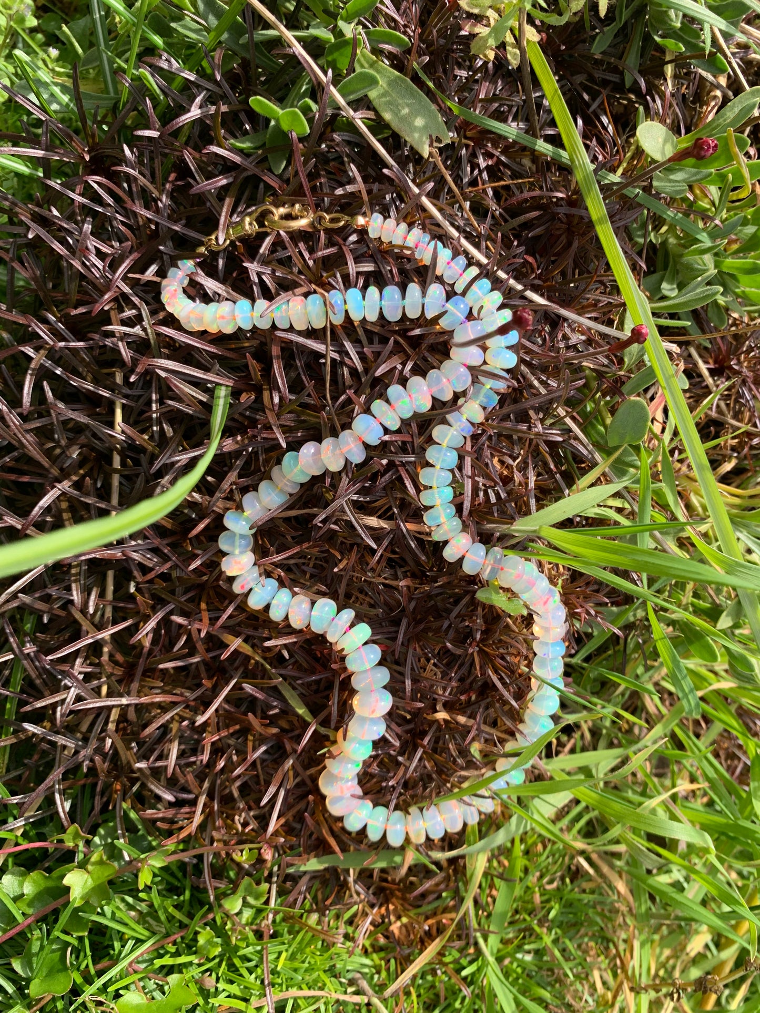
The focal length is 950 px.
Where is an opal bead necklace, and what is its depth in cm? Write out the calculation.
Position in the image: (435, 498)
Edges: (364, 219), (429, 837)
Size in the image = √((429 - 364)² + (837 - 219)²) = 621 px
True size ≈ 12.3 cm
Distance = focal length × true size / size in the image = 950 × 12.3 / 621 = 18.8 cm
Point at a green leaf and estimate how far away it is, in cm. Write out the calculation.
Position in the image: (403, 105)
Edges: (360, 53), (442, 143)
Size in the image = √((442 - 360)² + (143 - 53)²) = 122 px
True size ≈ 2.3 cm
Distance = focal length × true size / size in the image = 950 × 2.3 / 122 = 17.9 cm
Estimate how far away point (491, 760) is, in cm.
20.5
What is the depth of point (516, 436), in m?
0.197
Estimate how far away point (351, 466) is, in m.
0.186
